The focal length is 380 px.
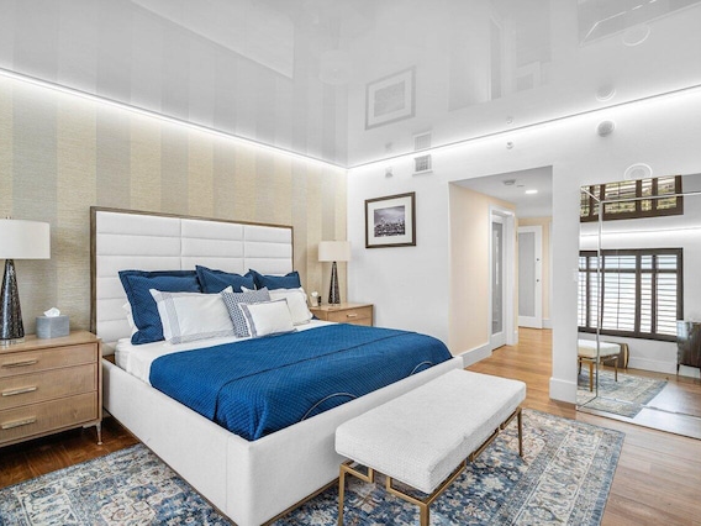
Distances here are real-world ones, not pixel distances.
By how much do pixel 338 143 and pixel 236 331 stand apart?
237 cm

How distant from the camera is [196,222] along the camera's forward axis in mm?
3575

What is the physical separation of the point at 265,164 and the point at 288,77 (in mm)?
1673

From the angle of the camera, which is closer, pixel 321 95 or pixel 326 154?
pixel 321 95

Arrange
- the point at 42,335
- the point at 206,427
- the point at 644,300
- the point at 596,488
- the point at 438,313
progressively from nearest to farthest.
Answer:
1. the point at 206,427
2. the point at 596,488
3. the point at 42,335
4. the point at 644,300
5. the point at 438,313

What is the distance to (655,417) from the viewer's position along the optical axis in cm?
299

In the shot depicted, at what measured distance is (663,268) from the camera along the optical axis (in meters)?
3.11

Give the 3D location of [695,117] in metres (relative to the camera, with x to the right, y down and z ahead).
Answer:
(2.60, -1.09, 2.94)

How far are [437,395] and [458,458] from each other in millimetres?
485

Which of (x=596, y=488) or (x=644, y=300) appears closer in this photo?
(x=596, y=488)

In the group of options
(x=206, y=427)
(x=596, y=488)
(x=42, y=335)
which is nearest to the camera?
(x=206, y=427)

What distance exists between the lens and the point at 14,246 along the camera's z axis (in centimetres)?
228

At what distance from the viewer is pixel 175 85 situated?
111 inches

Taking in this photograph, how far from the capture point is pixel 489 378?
2.48m

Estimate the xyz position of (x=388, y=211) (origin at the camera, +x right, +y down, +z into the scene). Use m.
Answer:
(0.47, -0.65, 4.82)

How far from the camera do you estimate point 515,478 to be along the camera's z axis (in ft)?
7.16

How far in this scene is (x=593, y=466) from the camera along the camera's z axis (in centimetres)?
234

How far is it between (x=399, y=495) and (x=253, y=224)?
10.3ft

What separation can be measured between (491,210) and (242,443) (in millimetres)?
4588

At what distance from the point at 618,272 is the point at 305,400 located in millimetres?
2933

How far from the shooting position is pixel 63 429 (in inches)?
95.0

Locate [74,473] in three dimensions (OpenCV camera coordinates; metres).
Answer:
(-1.63, 1.24, 2.18)
